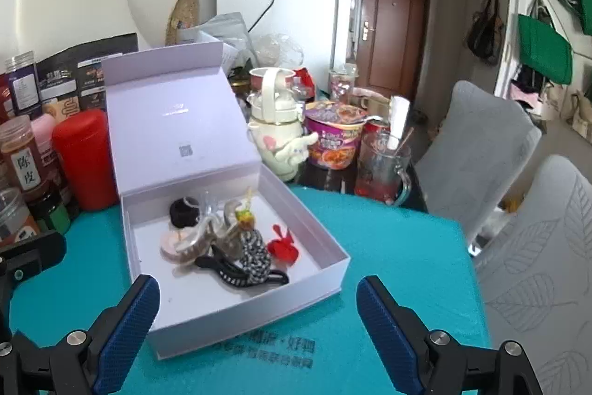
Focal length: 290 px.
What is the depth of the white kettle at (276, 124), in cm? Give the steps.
Real span ≈ 8.6 cm
Opposite edges: (253, 137), (300, 112)
Span in pixels = sqrt((300 - 253)^2 + (137 - 112)^2) = 53 px
Depth = focal length * real span / span in pixels = 290 * 8.6 / 53 = 47.1 cm
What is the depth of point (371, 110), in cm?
75.8
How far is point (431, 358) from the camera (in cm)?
6.3
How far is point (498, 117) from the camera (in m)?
0.55
